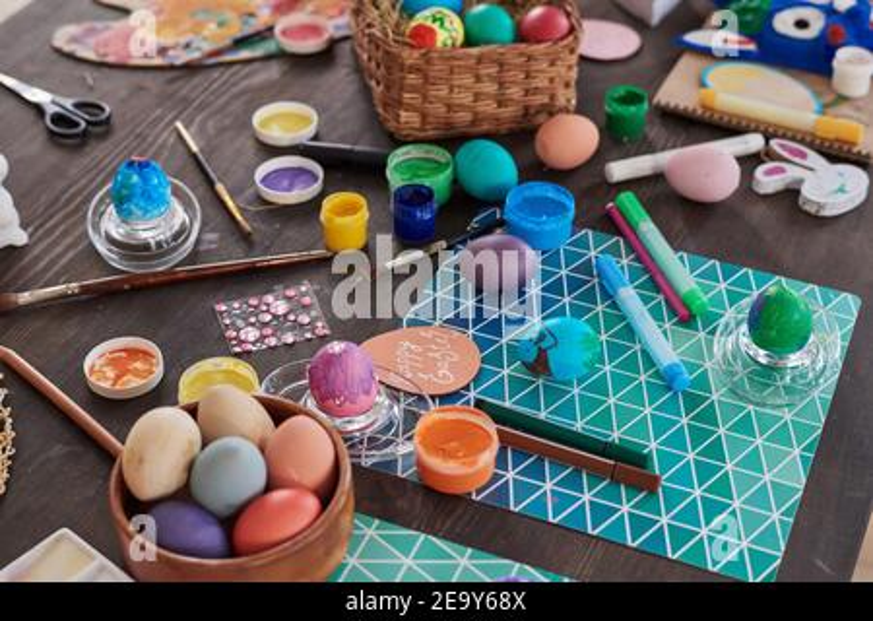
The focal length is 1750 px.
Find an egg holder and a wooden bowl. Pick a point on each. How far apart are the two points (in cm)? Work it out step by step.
Egg holder: at (365, 425), depth ≈ 118.5 cm
Wooden bowl: at (260, 565), depth ≈ 102.3 cm
Gap across the image ≈ 8.9 cm
Depth gap = 118.5 - 102.3 = 16.2 cm
Total distance = sqrt(gap across the image^2 + depth gap^2) = sqrt(8.9^2 + 16.2^2) = 18.5 cm
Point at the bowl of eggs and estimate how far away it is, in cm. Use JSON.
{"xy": [233, 491], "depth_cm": 104.5}
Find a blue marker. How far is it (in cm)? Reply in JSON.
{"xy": [643, 323], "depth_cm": 125.6}
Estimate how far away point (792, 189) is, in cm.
139.5
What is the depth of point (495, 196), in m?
1.364
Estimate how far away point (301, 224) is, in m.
1.346
